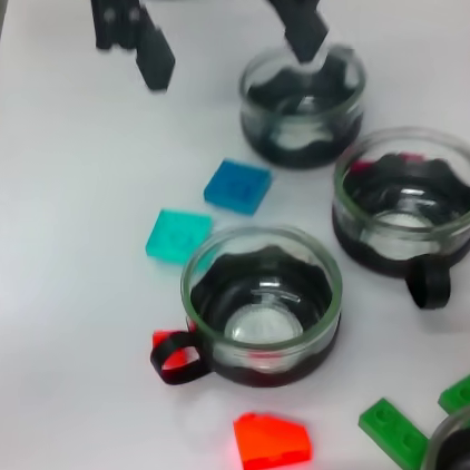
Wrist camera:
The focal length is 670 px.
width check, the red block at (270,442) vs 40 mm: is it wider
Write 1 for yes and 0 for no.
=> 0
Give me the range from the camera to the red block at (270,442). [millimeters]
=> 310 mm
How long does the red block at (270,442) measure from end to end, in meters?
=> 0.032 m
